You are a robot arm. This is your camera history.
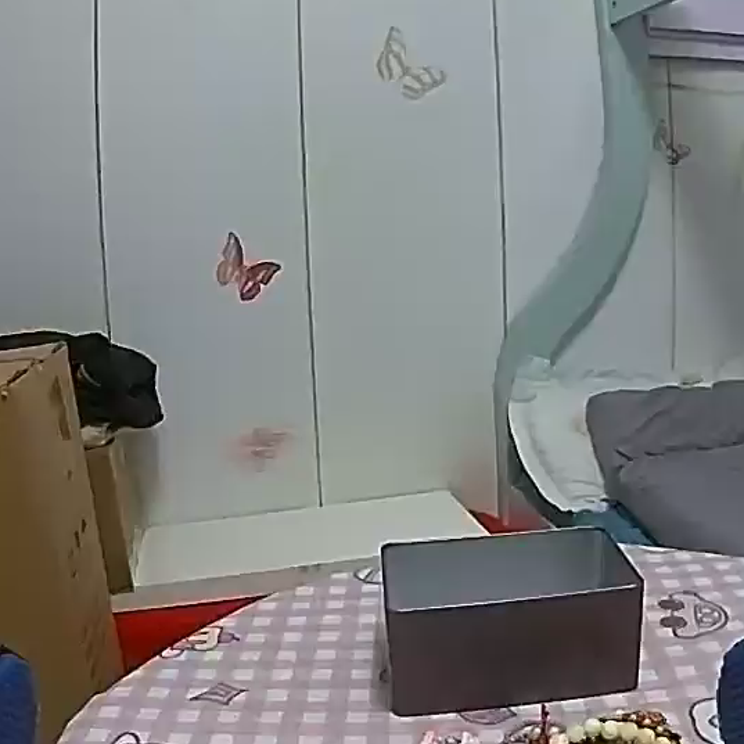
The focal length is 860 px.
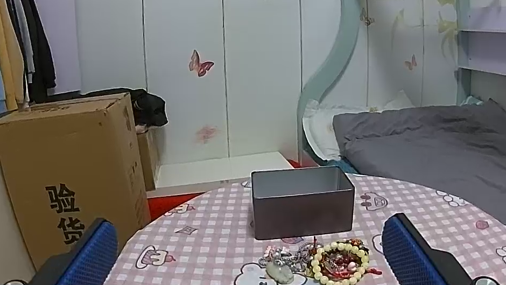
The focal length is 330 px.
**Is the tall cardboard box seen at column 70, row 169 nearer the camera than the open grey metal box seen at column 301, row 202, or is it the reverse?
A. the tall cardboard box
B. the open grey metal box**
B

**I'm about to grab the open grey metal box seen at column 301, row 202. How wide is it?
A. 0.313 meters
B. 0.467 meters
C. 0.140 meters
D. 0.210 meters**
C

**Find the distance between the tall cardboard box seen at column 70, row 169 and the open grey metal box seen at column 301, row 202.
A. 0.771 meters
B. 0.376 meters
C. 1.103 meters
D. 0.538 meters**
A

